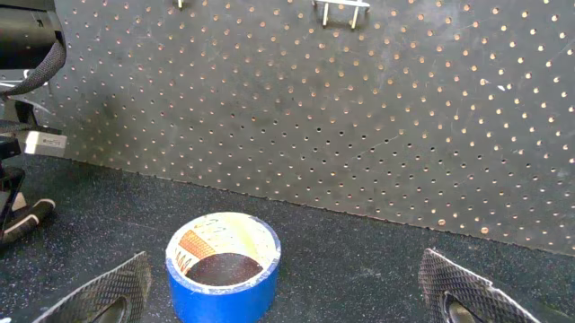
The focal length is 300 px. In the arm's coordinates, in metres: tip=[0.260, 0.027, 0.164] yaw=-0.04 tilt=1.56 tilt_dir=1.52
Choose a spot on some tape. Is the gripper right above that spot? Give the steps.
Tape: pixel (223, 268)
Where the gripper would land: below the picture
Error right in the picture ≈ -0.043 m
Error up in the picture ≈ 0.120 m
Picture right, in the arm's axes = (cos(yaw), sin(yaw)) = (cos(-0.04), sin(-0.04)) = (0.999, -0.040)
Picture up, in the arm's axes = (-sin(yaw), cos(yaw)) = (0.040, 0.999)
Move = error right × picture right + error up × picture up = -0.043 × (0.999, -0.040) + 0.120 × (0.040, 0.999) = (-0.038, 0.122) m
Goal = tip + move = (0.260, 0.027) + (-0.038, 0.122) = (0.222, 0.149) m
Length of the move = √((-0.038)² + 0.122²) = 0.128 m
Lined up (within 0.02 m)? 0.128 ≥ 0.02, so no
